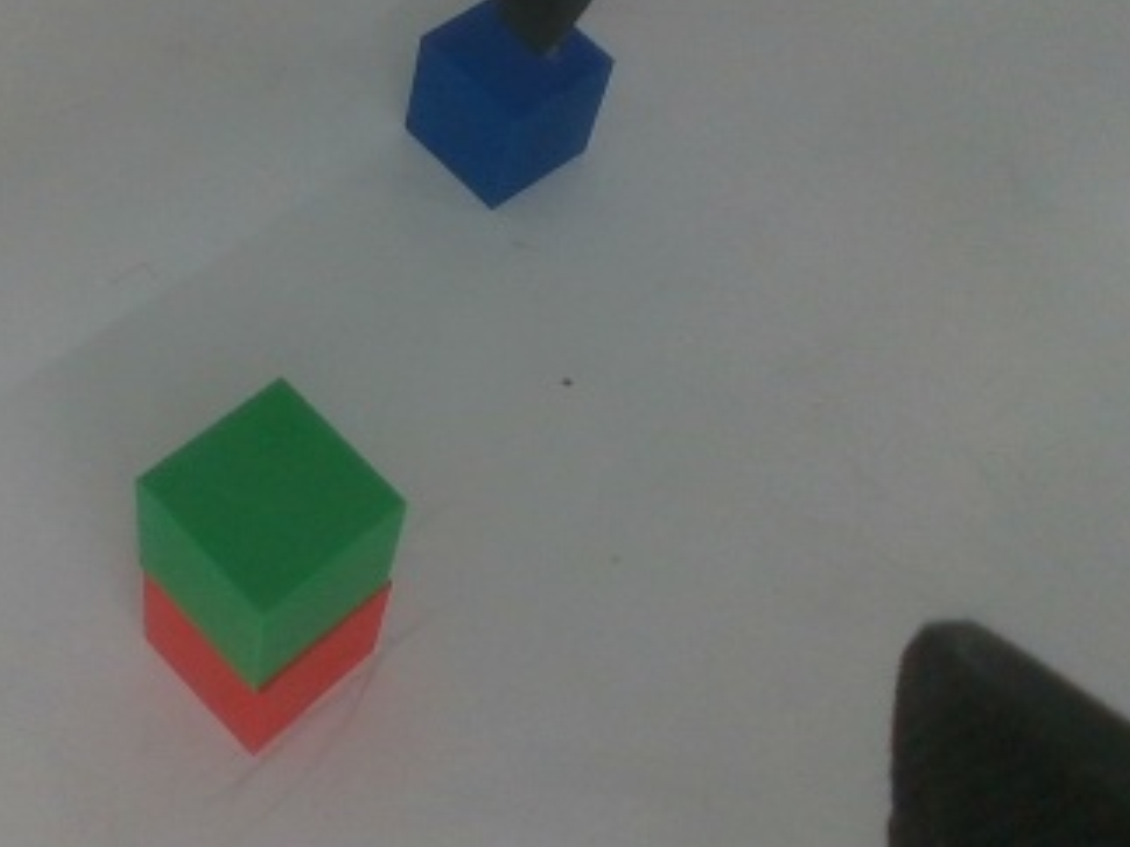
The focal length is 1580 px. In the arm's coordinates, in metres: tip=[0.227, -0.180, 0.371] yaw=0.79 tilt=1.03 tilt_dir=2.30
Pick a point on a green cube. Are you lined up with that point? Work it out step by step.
Green cube: pixel (267, 505)
Spot straight below the gripper: below the image
Error right in the image ~ -0.012 m
Error up in the image ~ 0.166 m
Image right, in the arm's axes = (cos(yaw), sin(yaw)) = (cos(0.79), sin(0.79)) = (0.704, 0.710)
Image up, in the arm's axes = (-sin(yaw), cos(yaw)) = (-0.710, 0.704)
Move = error right * image right + error up * image up = -0.012 * (0.704, 0.710) + 0.166 * (-0.710, 0.704) = (-0.126, 0.108) m
Target = tip + move = (0.227, -0.180) + (-0.126, 0.108) = (0.101, -0.072) m
Distance to move = sqrt((-0.126)**2 + 0.108**2) = 0.166 m
Lined up (within 0.02 m)? 0.166 >= 0.02, so no
